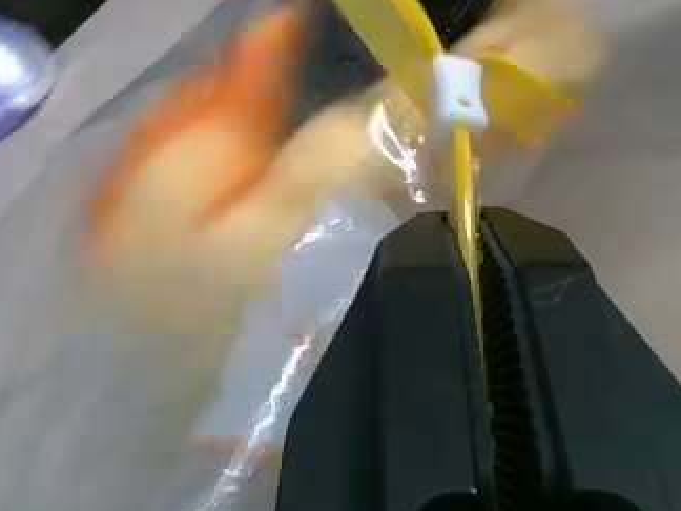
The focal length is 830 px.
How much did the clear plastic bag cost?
Can't tell from the photo.
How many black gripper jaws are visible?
There are two black gripper jaws.
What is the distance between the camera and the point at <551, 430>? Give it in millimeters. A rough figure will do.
65 mm.
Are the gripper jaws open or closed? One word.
Closed
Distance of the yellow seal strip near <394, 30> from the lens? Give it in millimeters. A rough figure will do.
115 mm.
